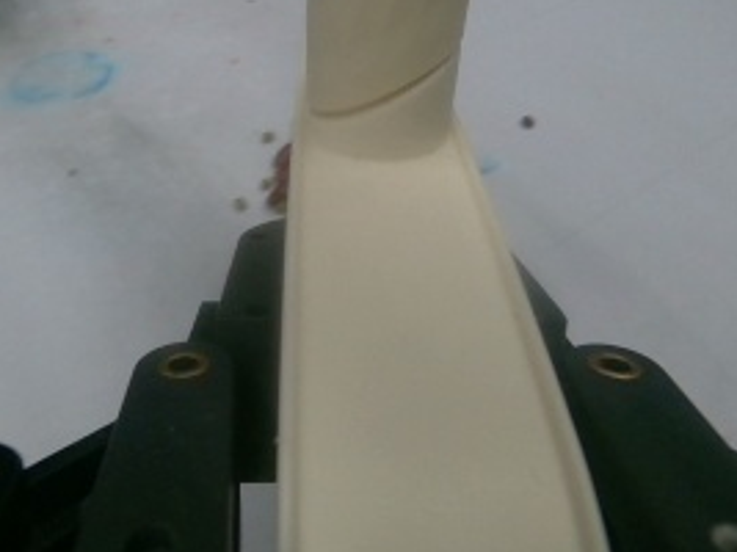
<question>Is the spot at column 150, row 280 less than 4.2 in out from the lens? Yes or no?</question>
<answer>no</answer>
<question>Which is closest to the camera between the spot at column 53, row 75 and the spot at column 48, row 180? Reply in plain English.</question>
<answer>It's the spot at column 48, row 180.</answer>
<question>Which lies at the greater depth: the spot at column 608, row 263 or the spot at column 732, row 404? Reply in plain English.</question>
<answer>That would be the spot at column 608, row 263.</answer>
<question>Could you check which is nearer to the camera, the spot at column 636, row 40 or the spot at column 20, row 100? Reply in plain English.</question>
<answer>It's the spot at column 20, row 100.</answer>
